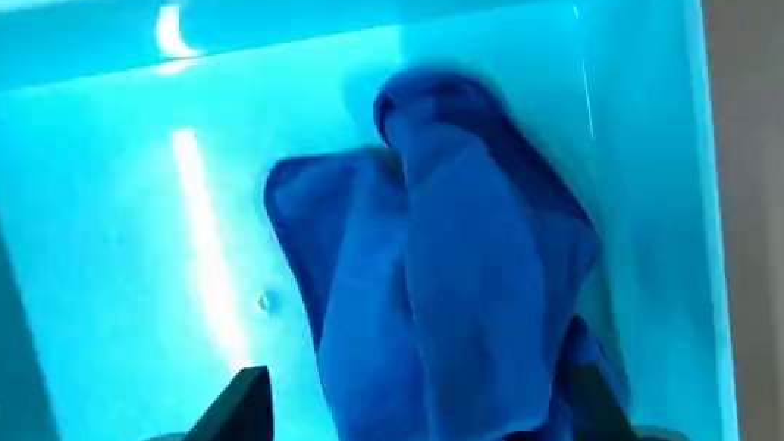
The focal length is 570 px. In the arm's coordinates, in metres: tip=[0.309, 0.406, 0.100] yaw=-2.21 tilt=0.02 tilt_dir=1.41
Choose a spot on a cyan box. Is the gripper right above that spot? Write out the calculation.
Cyan box: at (676, 113)
Spot straight below the gripper: (432, 336)
Gap right in the image: about 0.070 m
Gap up in the image: about 0.071 m
Image right, in the arm's axes = (cos(yaw), sin(yaw)) = (cos(-2.21), sin(-2.21)) = (-0.597, -0.803)
Image up, in the arm's axes = (-sin(yaw), cos(yaw)) = (0.803, -0.597)
Move = gap right * image right + gap up * image up = 0.070 * (-0.597, -0.803) + 0.071 * (0.803, -0.597) = (0.015, -0.099) m
Target = tip + move = (0.309, 0.406) + (0.015, -0.099) = (0.324, 0.307) m
Distance to move = sqrt(0.015^2 + (-0.099)^2) = 0.100 m
Lined up (within 0.02 m)? 0.100 >= 0.02, so no
